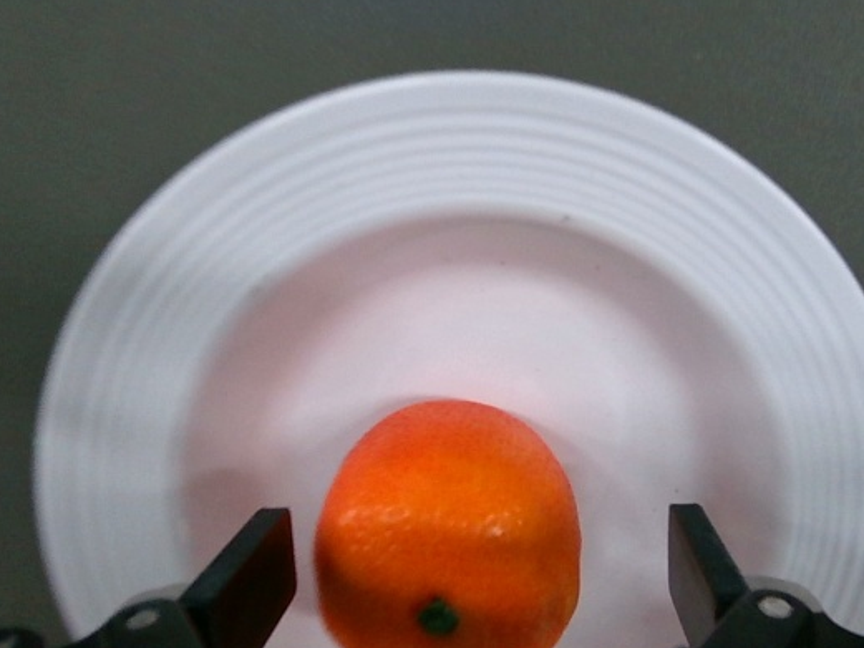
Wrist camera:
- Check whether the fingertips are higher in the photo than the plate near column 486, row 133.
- No.
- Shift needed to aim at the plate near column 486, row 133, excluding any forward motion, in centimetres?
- Jog 0.1 cm right and 10.4 cm up.
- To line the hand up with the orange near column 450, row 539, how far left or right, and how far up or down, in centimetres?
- Shift it 0.5 cm left and 1.5 cm up.
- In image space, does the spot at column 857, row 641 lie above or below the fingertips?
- In the picture, the spot at column 857, row 641 is below the fingertips.
